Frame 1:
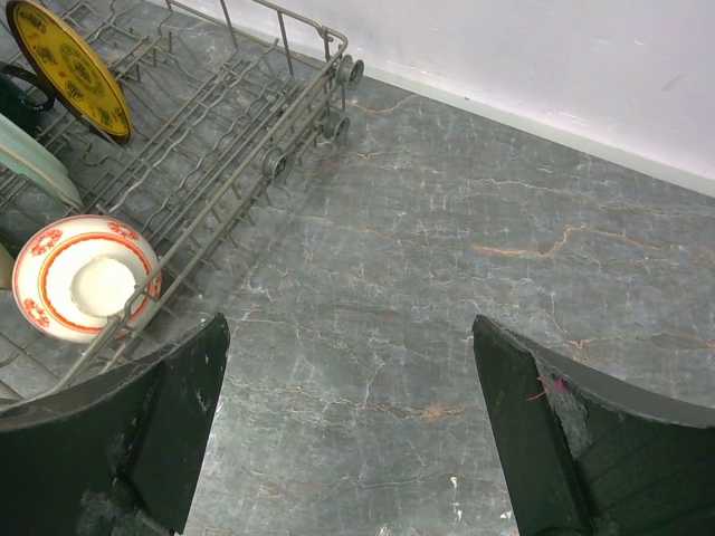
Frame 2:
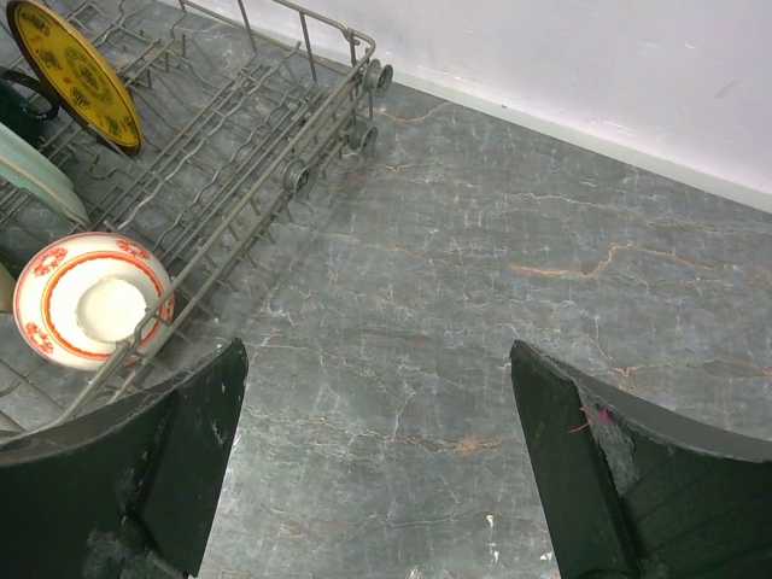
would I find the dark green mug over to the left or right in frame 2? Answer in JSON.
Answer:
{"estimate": "left"}
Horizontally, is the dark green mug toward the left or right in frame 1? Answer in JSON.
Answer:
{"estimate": "left"}
